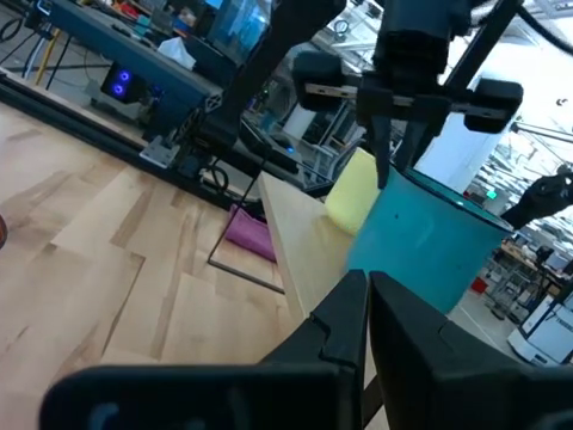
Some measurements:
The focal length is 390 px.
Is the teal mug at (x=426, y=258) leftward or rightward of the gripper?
right
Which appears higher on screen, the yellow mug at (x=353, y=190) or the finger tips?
the yellow mug at (x=353, y=190)
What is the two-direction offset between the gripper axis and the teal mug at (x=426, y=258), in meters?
0.061 meters to the right / 0.074 meters down
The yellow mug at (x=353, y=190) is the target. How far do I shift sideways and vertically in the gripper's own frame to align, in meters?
0.013 meters to the right / 0.068 meters down
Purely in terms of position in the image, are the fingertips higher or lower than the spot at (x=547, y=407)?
higher
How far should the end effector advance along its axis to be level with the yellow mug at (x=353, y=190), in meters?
0.341 meters
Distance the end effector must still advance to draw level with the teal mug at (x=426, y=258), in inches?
6.7 inches
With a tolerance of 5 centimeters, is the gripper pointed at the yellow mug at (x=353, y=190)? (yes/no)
no
